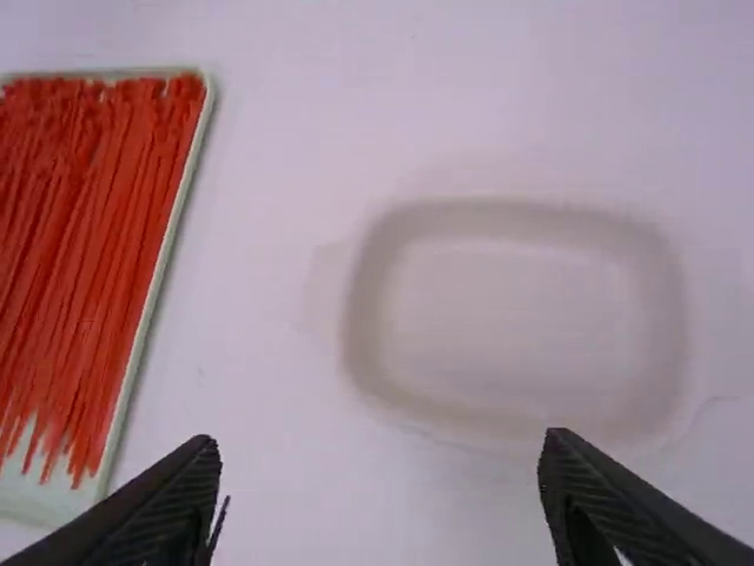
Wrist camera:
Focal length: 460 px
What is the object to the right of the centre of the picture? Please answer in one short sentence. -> It is an empty, pale, shallow container with rounded corners.
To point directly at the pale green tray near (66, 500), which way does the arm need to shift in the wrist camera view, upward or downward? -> down
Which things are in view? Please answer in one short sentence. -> A tray of thin red strands, an empty pale container, a pale surface and two dark gripper fingers are in view.
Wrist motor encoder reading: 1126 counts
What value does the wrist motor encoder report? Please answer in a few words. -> 1126 counts
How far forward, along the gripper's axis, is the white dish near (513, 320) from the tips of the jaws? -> 7.2 inches
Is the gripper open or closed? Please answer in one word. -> Open
